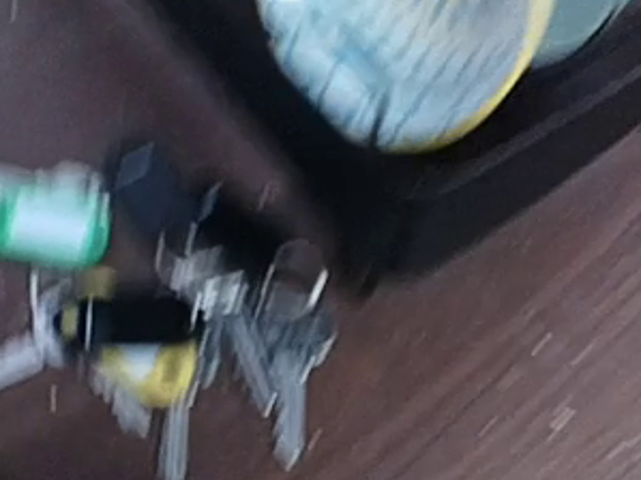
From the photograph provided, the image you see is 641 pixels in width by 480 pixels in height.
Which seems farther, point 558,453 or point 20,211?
point 20,211

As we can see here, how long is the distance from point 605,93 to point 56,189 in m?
0.190

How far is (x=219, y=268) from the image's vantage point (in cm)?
23.9

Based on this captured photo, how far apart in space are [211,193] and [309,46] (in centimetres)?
6.7

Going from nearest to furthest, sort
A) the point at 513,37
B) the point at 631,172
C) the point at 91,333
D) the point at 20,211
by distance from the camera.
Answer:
the point at 513,37 → the point at 91,333 → the point at 20,211 → the point at 631,172

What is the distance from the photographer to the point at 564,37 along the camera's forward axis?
24.4 centimetres

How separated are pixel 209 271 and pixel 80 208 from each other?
0.174 feet

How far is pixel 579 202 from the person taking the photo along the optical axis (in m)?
0.267

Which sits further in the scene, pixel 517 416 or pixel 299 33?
pixel 299 33

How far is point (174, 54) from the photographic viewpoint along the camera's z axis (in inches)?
11.44

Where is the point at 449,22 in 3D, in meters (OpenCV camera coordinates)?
(0.042, -0.072, 0.229)

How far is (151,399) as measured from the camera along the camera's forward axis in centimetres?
21.6

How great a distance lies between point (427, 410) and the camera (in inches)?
8.76

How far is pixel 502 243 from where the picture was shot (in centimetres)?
25.5

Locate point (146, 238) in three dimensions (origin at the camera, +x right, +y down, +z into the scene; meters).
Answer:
(-0.060, -0.001, 0.243)

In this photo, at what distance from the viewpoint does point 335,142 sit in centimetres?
19.0

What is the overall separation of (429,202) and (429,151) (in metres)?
0.081

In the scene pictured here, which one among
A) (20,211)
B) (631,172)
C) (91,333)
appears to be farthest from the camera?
(631,172)

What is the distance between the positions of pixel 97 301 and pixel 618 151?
0.695 feet

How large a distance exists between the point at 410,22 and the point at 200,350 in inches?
5.17

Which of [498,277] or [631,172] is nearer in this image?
[498,277]

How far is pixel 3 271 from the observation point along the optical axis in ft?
0.776

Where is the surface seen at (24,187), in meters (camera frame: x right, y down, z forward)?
(-0.110, -0.020, 0.252)
